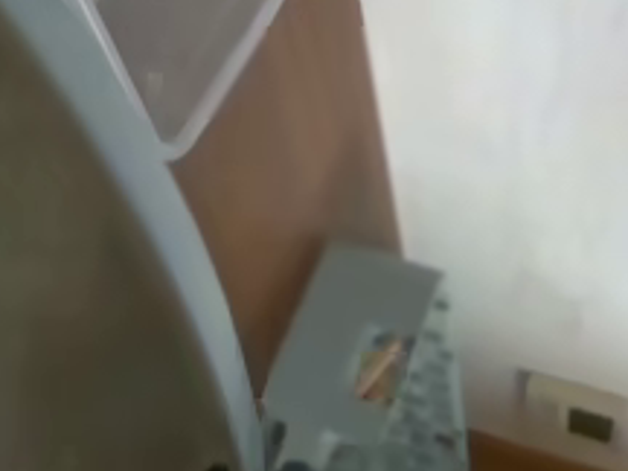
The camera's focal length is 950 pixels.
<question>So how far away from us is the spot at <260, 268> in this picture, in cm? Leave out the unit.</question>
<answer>68.2</answer>
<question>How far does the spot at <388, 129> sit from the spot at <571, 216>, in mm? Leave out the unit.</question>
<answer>189</answer>
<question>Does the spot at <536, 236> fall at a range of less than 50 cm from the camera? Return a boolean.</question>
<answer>false</answer>
